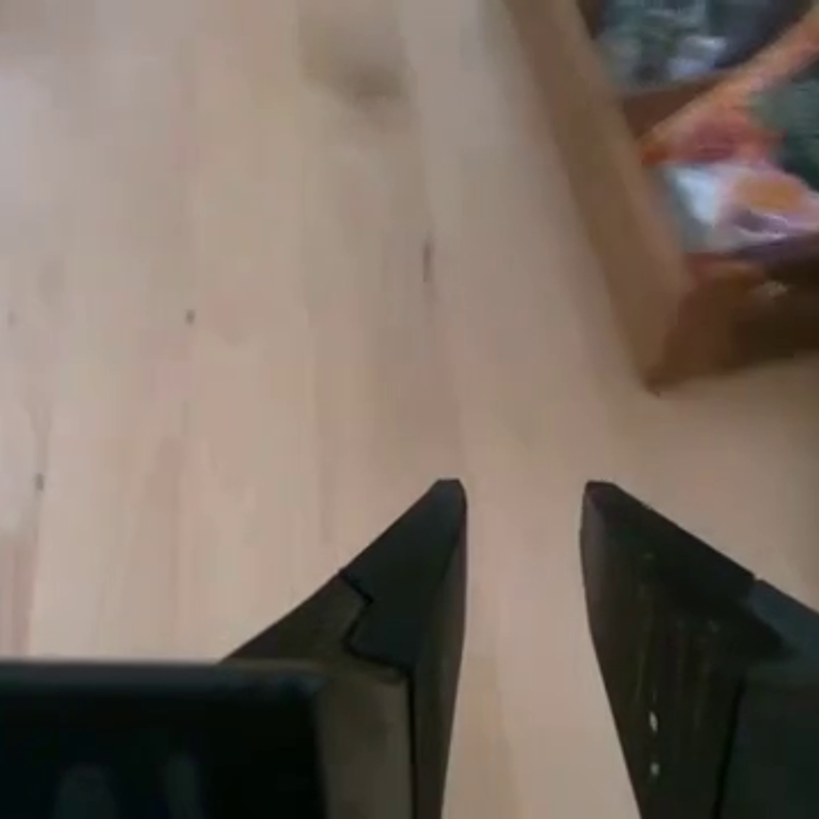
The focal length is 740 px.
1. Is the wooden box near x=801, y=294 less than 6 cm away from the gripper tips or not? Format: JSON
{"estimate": false}
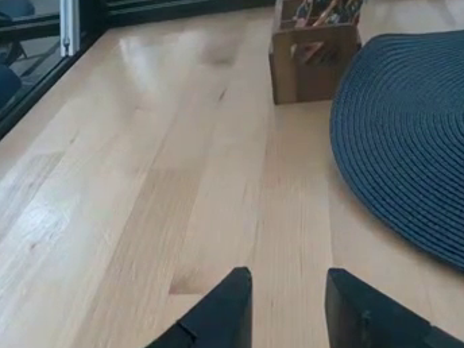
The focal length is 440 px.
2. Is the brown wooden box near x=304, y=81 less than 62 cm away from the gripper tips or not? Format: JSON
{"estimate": true}
